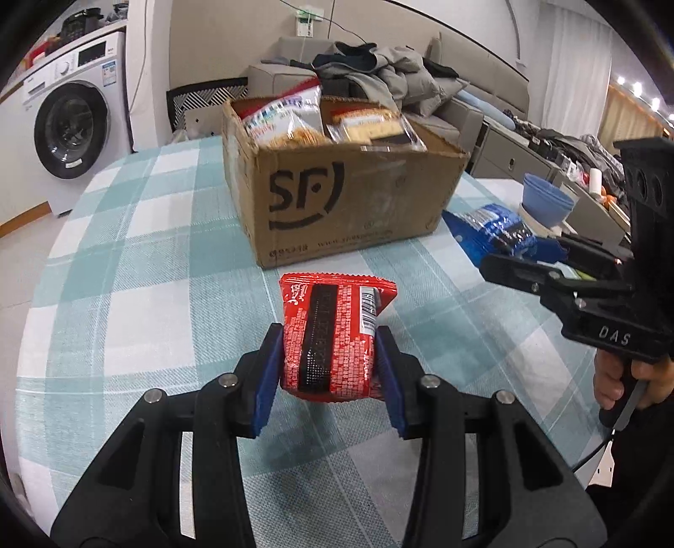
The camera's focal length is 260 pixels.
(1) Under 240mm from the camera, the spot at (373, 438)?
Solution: Yep.
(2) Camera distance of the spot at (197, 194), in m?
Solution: 0.275m.
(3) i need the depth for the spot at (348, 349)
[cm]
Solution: 10.6cm.
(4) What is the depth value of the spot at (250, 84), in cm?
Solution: 120.9cm.
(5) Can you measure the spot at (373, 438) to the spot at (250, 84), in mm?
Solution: 1660mm.
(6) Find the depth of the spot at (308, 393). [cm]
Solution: 9.9cm.
